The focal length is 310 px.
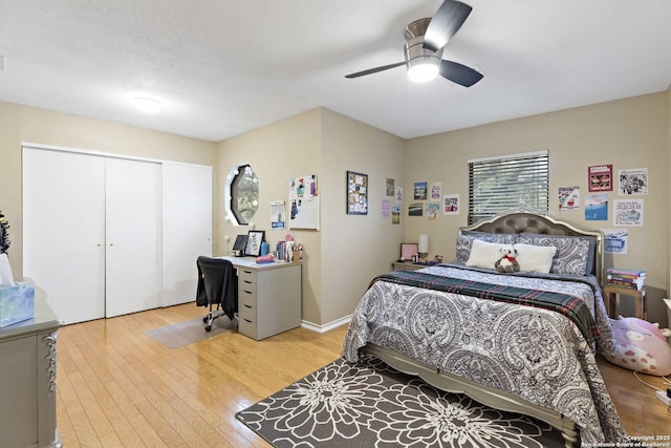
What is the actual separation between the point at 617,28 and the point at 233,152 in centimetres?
426

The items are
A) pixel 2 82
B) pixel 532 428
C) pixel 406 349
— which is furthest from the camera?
pixel 2 82

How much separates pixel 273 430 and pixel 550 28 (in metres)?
3.01

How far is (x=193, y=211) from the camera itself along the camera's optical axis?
15.3ft

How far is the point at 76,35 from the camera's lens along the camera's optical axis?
2068 mm

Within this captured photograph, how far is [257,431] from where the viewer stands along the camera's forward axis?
5.98ft

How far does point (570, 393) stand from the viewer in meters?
1.65

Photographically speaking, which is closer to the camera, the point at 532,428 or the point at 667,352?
the point at 532,428

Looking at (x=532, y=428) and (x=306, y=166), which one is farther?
(x=306, y=166)

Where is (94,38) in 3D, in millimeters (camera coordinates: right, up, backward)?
(-1618, 1248, -2102)

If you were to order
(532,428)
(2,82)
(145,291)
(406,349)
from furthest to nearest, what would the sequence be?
(145,291), (2,82), (406,349), (532,428)

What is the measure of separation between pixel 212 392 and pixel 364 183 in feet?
8.99

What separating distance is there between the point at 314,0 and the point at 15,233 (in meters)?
3.82

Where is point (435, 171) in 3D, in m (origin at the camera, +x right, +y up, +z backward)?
(1.42, 0.74, -4.43)

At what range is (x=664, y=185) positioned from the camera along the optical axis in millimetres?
2973

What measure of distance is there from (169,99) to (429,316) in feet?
10.5

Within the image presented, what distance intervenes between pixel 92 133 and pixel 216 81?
213 centimetres

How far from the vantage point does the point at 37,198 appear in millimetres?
3416

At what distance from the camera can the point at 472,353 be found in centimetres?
201

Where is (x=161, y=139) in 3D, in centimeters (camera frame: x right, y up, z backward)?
(-241, 118, -434)

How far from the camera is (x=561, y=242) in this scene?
3.17 meters

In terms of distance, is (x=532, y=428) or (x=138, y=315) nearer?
(x=532, y=428)

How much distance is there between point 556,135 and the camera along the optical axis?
11.5 feet
